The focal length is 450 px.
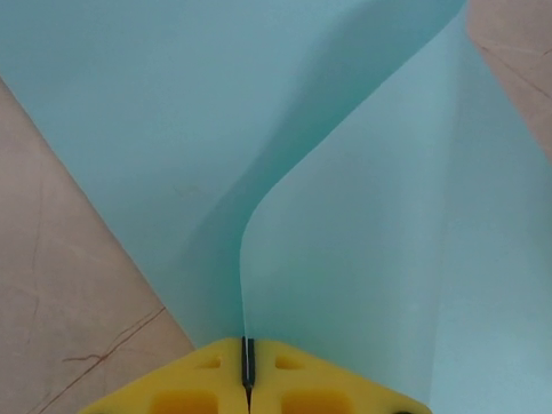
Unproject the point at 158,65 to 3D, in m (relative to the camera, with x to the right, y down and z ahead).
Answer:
(-0.025, -0.030, 0.094)

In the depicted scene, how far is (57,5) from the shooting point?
8.9 centimetres

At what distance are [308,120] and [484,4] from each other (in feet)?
0.178

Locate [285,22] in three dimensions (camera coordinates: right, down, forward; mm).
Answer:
(2, -42, 100)

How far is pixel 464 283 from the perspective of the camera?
0.355ft

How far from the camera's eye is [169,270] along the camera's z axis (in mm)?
94

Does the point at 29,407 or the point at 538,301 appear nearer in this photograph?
the point at 29,407

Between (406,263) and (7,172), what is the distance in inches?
3.47

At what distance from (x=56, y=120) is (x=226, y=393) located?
0.063 metres

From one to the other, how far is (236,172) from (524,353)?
81 mm

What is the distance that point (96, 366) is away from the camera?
0.090 meters

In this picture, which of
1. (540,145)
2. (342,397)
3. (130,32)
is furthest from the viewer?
(540,145)

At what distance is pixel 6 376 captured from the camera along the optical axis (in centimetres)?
8.6

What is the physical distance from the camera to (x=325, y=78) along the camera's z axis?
10.2cm

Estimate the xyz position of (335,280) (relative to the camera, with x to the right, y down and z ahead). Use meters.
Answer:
(0.013, 0.016, 0.101)

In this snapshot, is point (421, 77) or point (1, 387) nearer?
point (1, 387)

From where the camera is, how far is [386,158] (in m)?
0.105

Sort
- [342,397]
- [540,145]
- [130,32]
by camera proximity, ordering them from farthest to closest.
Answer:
[540,145], [130,32], [342,397]

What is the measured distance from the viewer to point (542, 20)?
0.377ft

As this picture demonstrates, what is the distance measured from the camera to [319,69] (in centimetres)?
10.2

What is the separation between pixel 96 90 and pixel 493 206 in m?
0.095

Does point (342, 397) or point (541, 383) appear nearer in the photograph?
point (342, 397)
